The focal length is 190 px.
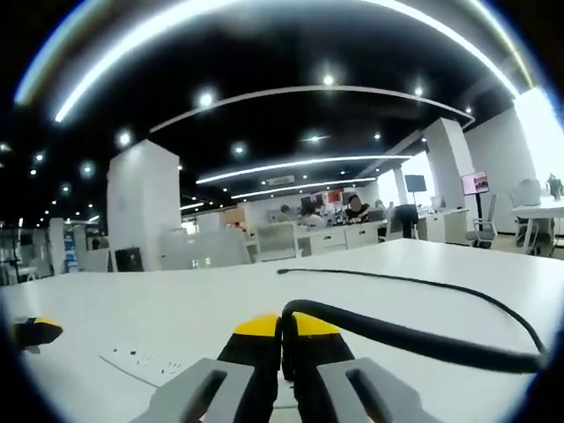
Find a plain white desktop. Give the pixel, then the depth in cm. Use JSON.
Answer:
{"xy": [352, 295], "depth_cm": 28.2}

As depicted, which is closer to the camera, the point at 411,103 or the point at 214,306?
the point at 214,306

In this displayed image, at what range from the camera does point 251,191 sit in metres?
4.755

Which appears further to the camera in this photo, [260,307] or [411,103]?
[411,103]

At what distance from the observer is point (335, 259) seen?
1.893 feet

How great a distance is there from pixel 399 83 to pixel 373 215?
7.479 feet

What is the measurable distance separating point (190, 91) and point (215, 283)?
271.3 cm

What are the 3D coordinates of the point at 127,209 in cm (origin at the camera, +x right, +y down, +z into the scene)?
(-234.1, -22.4, 205.4)

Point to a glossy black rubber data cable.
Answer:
(414, 337)

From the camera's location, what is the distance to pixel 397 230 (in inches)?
72.00

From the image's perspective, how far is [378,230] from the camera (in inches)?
78.82

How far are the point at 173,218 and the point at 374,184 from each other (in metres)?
5.135

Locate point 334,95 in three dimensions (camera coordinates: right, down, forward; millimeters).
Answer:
(808, -2087, 2432)

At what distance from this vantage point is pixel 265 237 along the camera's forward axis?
1.958 metres

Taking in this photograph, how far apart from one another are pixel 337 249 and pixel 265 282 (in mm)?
1677

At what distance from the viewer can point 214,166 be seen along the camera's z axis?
4.679 m

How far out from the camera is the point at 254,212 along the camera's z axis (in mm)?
4845

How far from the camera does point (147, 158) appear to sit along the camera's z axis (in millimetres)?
2145

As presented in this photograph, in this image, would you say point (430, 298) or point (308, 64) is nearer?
point (430, 298)
